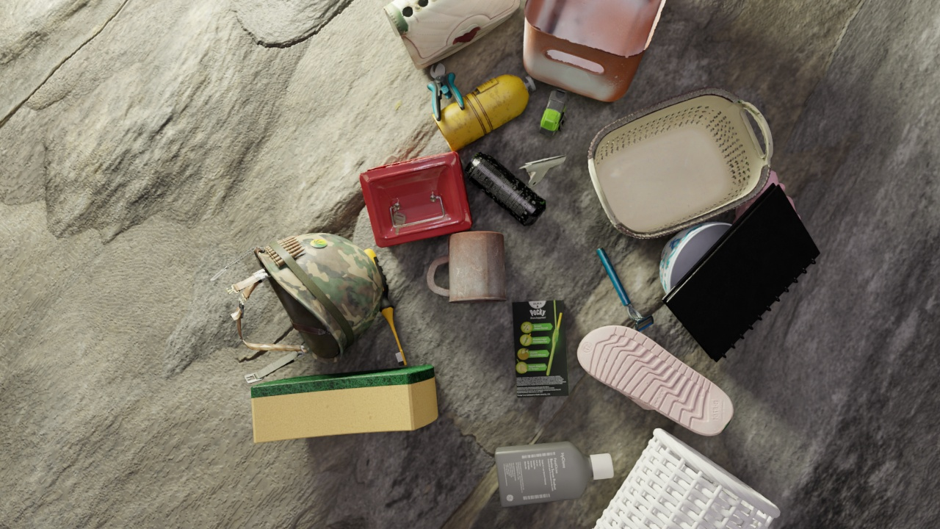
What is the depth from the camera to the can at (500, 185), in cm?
106.7
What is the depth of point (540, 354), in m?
1.04
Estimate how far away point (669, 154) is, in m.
0.93
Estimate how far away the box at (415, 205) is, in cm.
106.6
